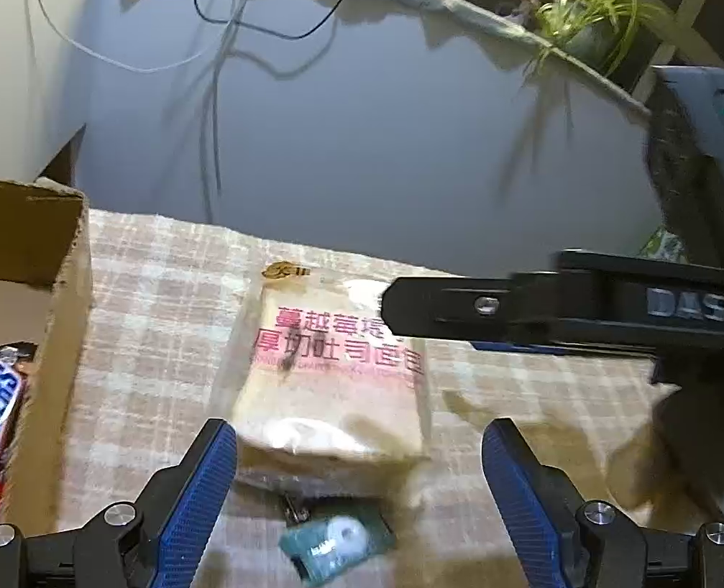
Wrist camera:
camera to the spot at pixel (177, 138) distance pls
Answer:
I'd estimate 60.9 cm.
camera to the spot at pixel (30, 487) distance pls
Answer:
I'd estimate 9.9 cm.
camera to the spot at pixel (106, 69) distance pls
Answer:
I'd estimate 51.1 cm.
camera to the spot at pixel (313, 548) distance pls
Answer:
I'd estimate 15.7 cm.
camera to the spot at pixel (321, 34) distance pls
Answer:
I'd estimate 53.6 cm.
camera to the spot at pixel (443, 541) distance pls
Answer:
I'd estimate 18.1 cm.
